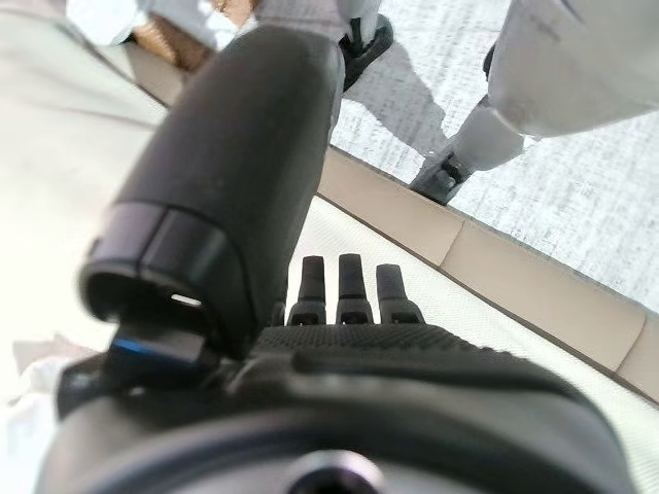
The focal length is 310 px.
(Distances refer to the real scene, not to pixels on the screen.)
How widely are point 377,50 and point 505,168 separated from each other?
0.320 meters

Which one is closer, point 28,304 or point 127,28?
point 28,304

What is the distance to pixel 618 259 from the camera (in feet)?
1.768

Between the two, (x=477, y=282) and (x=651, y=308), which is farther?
(x=651, y=308)

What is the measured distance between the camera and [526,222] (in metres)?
0.566

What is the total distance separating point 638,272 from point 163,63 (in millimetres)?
946

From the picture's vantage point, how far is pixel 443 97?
0.582m

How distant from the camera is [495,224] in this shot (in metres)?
0.577

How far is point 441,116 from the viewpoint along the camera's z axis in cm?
58.6

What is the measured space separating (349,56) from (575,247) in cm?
53.3

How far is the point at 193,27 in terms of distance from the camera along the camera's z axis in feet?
1.949

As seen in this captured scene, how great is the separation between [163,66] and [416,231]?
56.5 cm

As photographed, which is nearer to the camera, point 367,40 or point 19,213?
point 19,213

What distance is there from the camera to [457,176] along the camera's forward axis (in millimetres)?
544

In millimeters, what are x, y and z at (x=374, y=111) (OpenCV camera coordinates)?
(136, -263, 612)

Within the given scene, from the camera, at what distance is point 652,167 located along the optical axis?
0.515 m

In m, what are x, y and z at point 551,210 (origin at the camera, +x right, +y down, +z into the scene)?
(0.439, -0.062, 0.555)

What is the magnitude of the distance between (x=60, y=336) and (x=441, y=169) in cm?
58.5

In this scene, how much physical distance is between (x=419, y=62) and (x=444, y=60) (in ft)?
0.142

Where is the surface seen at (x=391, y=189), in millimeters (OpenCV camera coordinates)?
(116, -74, 415)

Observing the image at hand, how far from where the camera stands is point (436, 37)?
0.577 m
